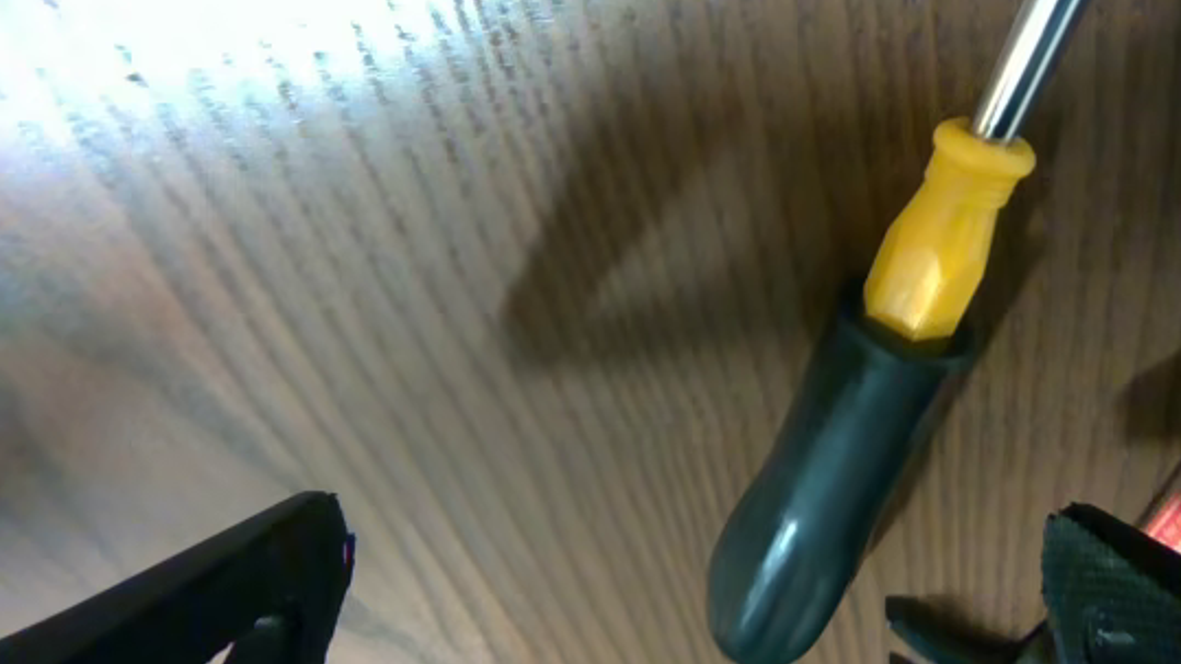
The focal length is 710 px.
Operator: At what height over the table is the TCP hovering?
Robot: 0.024 metres.
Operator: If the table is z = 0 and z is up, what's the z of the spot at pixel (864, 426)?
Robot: 0.015 metres.
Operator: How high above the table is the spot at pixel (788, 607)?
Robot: 0.019 metres.
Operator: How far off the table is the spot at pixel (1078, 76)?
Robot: 0.000 metres.
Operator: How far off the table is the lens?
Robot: 0.080 metres.
